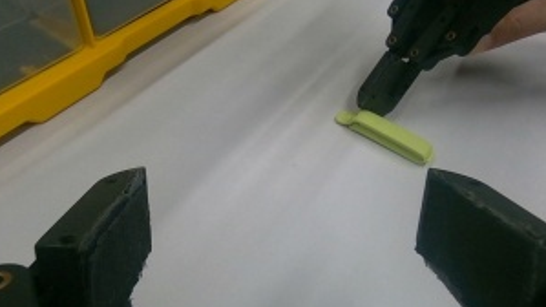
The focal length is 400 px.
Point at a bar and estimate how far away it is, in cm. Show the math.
Pixel: (386, 136)
Edges: (344, 111), (431, 157)
Size in the image = √((431 − 344)² + (157 − 111)²) = 98 px
Actual size ≈ 6.6 cm
Distance from the camera = focal length × actual size ÷ size in the image = 400 × 6.6 ÷ 98 = 26.9 cm
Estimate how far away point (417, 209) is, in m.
0.233
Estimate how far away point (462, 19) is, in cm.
23.3
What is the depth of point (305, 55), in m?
0.330
